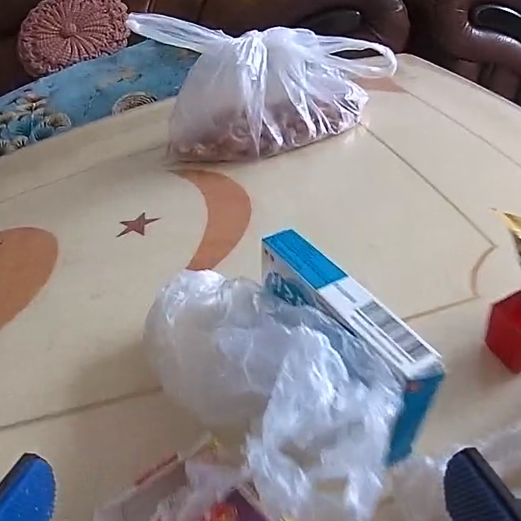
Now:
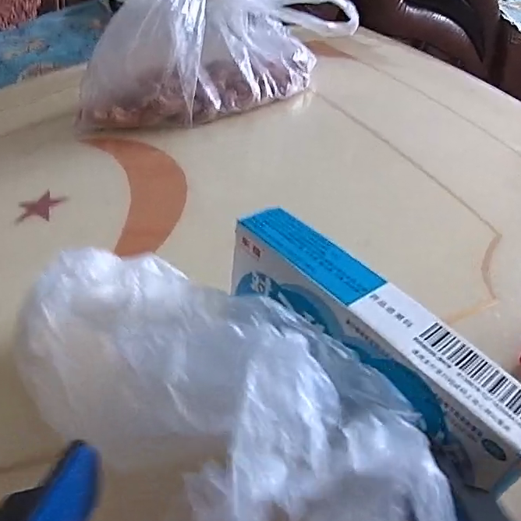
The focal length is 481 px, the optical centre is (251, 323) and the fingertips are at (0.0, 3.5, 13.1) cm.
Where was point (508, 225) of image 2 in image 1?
[503, 238]
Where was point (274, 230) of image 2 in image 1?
[283, 244]
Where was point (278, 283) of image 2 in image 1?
[283, 278]
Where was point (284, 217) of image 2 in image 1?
[292, 235]
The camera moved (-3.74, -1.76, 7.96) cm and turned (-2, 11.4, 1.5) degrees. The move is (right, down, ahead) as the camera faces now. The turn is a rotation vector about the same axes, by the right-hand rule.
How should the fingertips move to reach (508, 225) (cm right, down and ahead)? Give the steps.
Same point in image 1: (503, 238)
Lens distortion: noticeable, but triangulation still works here
With the camera's turn undone = (503, 238) rotated by (2, -11.4, -1.5) degrees = (390, 223)
Shift in x = 390 − 508 = -118 px
Pixels from centre = 390 − 251 = 139 px
Depth = (focal length × move right − pixels from centre × move ahead) ÷ shift = (481 × (-3.74) − 139 × 7.96) ÷ (-118) = (-1798.94 − 1106.44) ÷ (-118) = -2905.38 ÷ (-118) = 24.6 cm
Right of the camera ≈ 14.8 cm
Down from the camera ≈ -5.7 cm
Offset = (right, down, depth) − fingertips = (14.8, -5.7, 24.6) − (0.0, 3.5, 13.1) = (14.8, -9.2, 11.5) cm
Between the fingers? no
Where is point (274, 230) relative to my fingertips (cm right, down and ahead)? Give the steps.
Same point in image 1: (283, 244)
Lens distortion: small
With the camera's turn undone = (283, 244) rotated by (2, -11.4, -1.5) degrees = (184, 226)
Shift in x = 184 − 274 = -90 px
Pixels from centre = 184 − 251 = -67 px
Depth = (focal length × move right − pixels from centre × move ahead) ÷ shift = (481 × (-3.74) − (-67) × 7.96) ÷ (-90) = (-1798.94 − (-533.32)) ÷ (-90) = -1265.62 ÷ (-90) = 14.1 cm
Right of the camera = (x − centre x) × depth ÷ focal length = (274 − 251) × 14.1 ÷ 481 = 0.7 cm
Down from the camera = (y − centre y) × depth ÷ focal length = (230 − 323) × 14.1 ÷ 481 = -2.7 cm
Offset = (right, down, depth) − fingertips = (0.7, -2.7, 14.1) − (0.0, 3.5, 13.1) = (0.7, -6.2, 1.0) cm
Between the fingers? no
